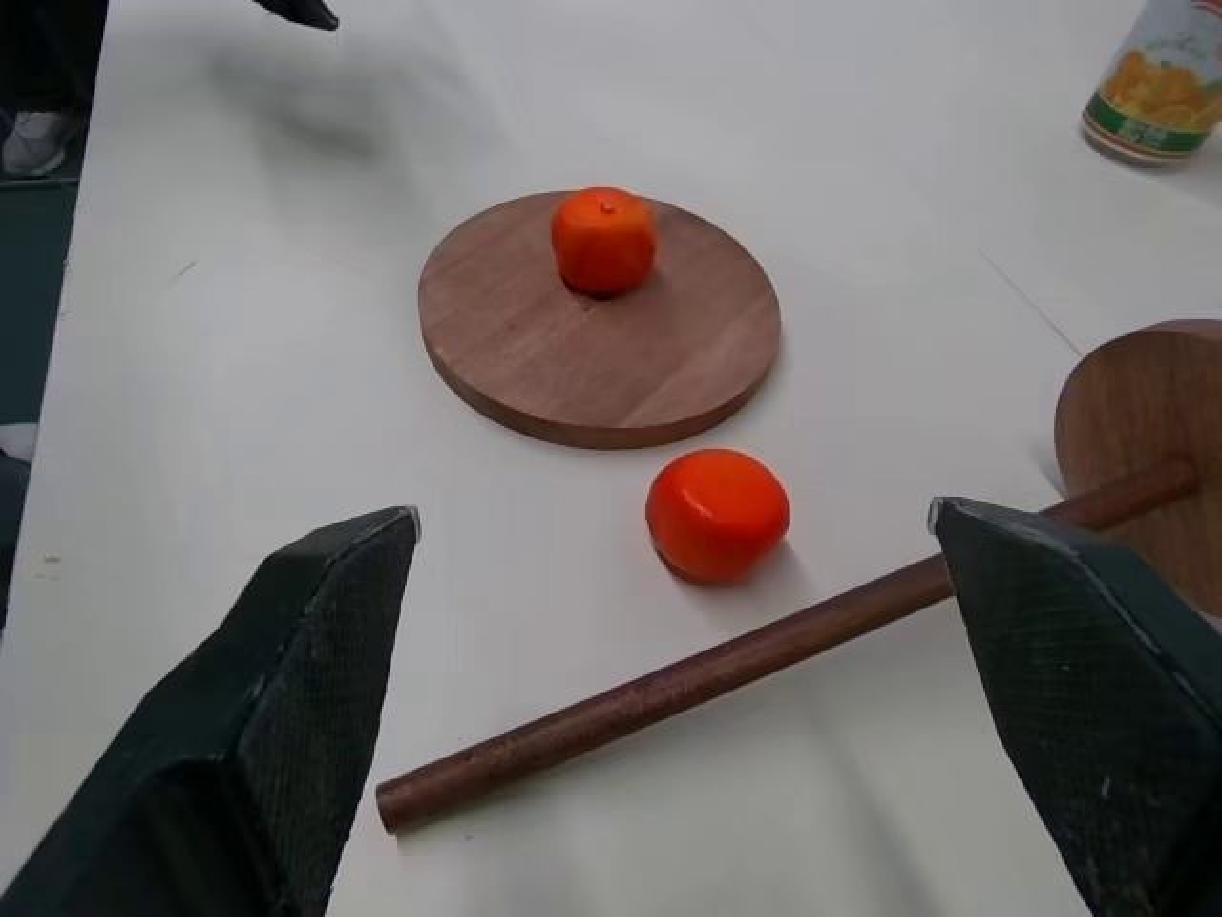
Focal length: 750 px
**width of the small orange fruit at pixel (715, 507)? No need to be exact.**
About 40 mm

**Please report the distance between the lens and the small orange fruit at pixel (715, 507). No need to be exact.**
About 211 mm

